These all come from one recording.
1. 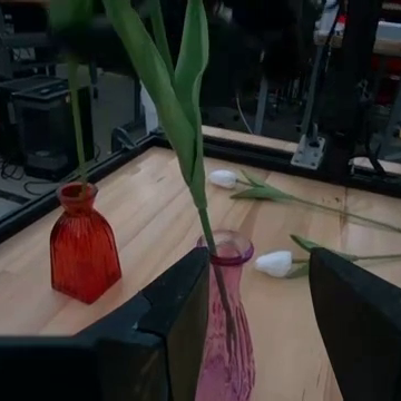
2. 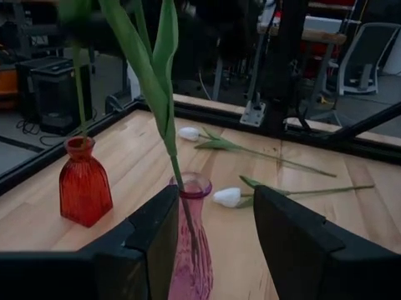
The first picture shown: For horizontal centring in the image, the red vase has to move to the right.
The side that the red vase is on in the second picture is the left.
